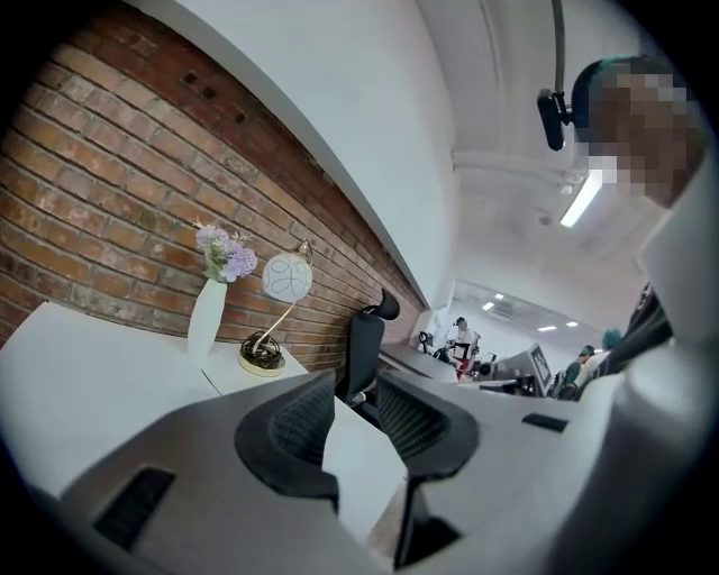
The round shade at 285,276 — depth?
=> Estimated at 384 mm.
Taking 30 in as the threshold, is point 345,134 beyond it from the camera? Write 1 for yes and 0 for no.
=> 0
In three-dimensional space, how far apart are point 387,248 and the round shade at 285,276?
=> Approximately 776 mm.
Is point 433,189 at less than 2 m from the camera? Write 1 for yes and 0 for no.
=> 1
